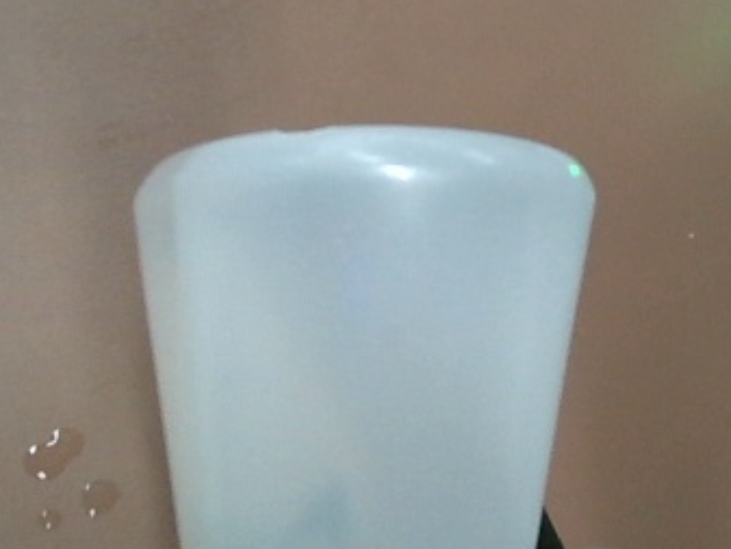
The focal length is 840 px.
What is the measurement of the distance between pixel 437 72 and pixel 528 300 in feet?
0.902

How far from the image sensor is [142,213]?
13.0 centimetres

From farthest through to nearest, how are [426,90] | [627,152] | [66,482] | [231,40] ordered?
[627,152], [426,90], [231,40], [66,482]

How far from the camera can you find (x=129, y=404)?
1.017ft

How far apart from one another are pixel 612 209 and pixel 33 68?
0.271 metres

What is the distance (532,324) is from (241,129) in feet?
0.772

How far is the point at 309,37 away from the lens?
1.144 ft

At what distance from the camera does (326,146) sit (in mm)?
112

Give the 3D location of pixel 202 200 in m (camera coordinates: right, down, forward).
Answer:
(-0.022, -0.010, 0.118)

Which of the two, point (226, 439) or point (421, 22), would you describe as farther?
point (421, 22)

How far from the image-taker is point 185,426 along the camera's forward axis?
0.399 feet

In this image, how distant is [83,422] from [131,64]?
12.9 centimetres

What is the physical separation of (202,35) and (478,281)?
24.9 centimetres

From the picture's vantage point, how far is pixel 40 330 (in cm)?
29.9

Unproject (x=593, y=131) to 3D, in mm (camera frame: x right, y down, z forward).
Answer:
(116, -73, 415)

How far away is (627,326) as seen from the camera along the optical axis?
41.6 cm

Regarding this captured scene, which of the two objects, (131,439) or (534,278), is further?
(131,439)

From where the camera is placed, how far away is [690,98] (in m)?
0.450

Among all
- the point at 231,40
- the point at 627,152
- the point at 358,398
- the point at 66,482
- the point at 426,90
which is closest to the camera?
the point at 358,398

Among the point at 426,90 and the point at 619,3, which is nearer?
the point at 426,90

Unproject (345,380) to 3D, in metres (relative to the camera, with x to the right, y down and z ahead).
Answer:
(-0.002, 0.014, 0.111)

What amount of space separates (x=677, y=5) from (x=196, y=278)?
41.8 centimetres

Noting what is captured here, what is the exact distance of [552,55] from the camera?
0.407m
